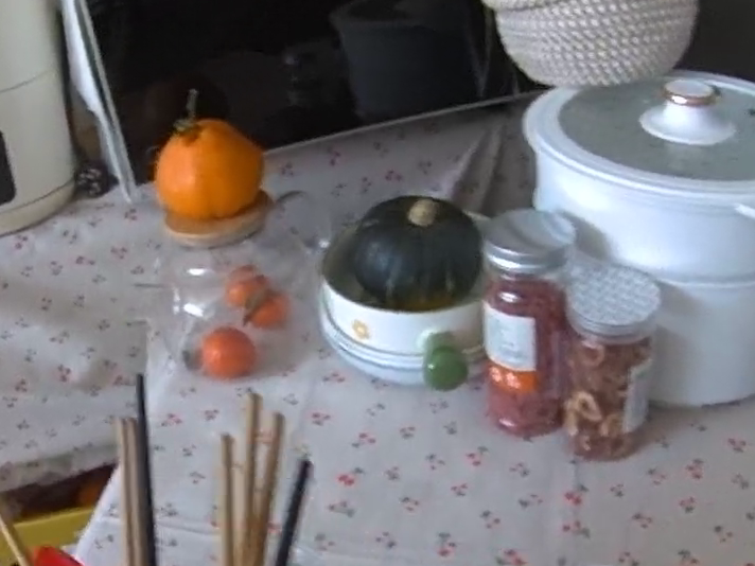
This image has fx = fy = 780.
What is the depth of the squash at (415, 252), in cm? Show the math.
Actual size ≈ 8.8 cm
Edge pixels: (415, 197), (415, 311)
Size in the image = 311 − 197 = 114 px
Distance from the camera = focal length × actual size / size in the image = 780 × 8.8 / 114 = 60.2 cm
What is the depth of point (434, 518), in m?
0.487
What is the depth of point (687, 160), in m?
0.445
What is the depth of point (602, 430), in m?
0.484
